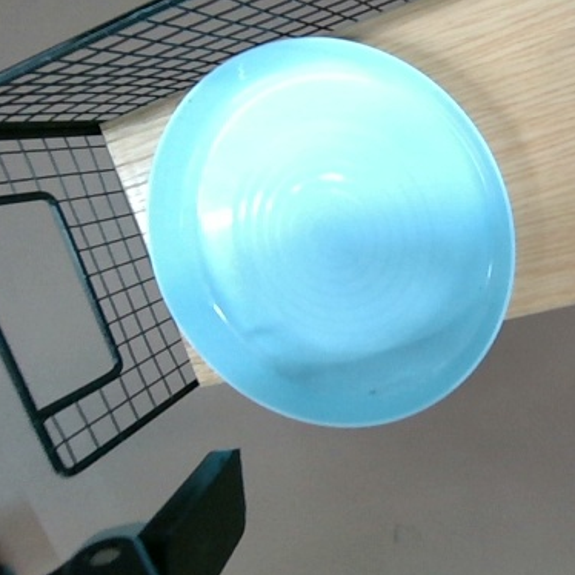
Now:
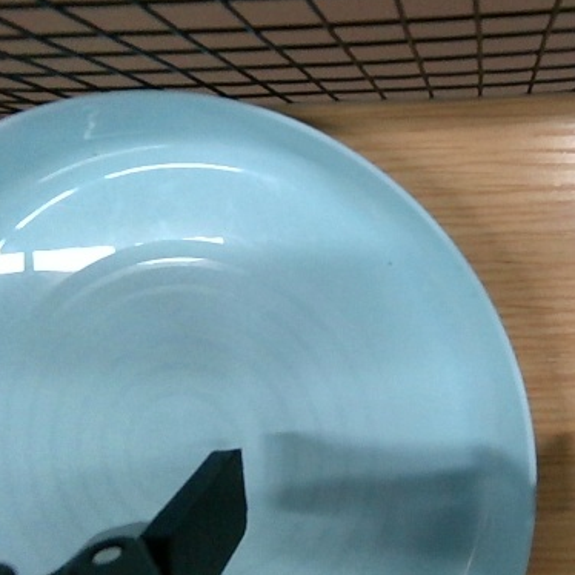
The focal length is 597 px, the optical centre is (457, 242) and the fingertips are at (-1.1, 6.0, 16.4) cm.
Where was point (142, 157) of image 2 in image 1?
[272, 82]
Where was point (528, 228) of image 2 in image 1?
[480, 61]
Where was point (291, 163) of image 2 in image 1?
[348, 64]
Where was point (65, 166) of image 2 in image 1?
[235, 98]
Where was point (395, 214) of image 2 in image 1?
[406, 78]
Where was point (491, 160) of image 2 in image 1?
[449, 27]
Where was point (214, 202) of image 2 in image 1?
[312, 96]
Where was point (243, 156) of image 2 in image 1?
[317, 66]
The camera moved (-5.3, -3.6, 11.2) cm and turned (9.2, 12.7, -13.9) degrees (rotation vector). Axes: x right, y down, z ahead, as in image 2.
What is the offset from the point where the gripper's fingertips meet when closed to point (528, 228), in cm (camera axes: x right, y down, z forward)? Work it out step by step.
Match in image 1: (480, 61)
Lens distortion: small
Corrected for the turn = (480, 61) rotated by (-9.2, -12.7, 13.9) degrees = (380, 155)
Shift in x = 380 − 528 = -148 px
Pixels from centre = 380 − 457 = -77 px
Depth = (focal length × move right − pixels from centre × move ahead) ÷ shift = (597 × (-5.3) − (-77) × 11.2) ÷ (-148) = (-3164.1 − (-862.4)) ÷ (-148) = -2301.7 ÷ (-148) = 15.6 cm
Right of the camera = (x − centre x) × depth ÷ focal length = (528 − 457) × 15.6 ÷ 597 = 1.9 cm
Down from the camera = (y − centre y) × depth ÷ focal length = (228 − 242) × 15.6 ÷ 597 = -0.4 cm
Offset = (right, down, depth) − fingertips = (1.9, -0.4, 15.6) − (-1.1, 6.0, 16.4) = (3.0, -6.4, -0.8) cm
Between the fingers? no
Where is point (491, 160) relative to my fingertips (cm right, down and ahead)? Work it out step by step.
Match in image 1: (449, 27)
Lens distortion: small
Corrected for the turn = (449, 27) rotated by (-9.2, -12.7, 13.9) degrees = (358, 115)
Shift in x = 358 − 491 = -133 px
Pixels from centre = 358 − 457 = -99 px
Depth = (focal length × move right − pixels from centre × move ahead) ÷ shift = (597 × (-5.3) − (-99) × 11.2) ÷ (-133) = (-3164.1 − (-1108.8)) ÷ (-133) = -2055.3 ÷ (-133) = 15.5 cm
Right of the camera = (x − centre x) × depth ÷ focal length = (491 − 457) × 15.5 ÷ 597 = 0.9 cm
Down from the camera = (y − centre y) × depth ÷ focal length = (160 − 242) × 15.5 ÷ 597 = -2.1 cm
Offset = (right, down, depth) − fingertips = (0.9, -2.1, 15.5) − (-1.1, 6.0, 16.4) = (2.0, -8.1, -0.9) cm
Between the fingers? no
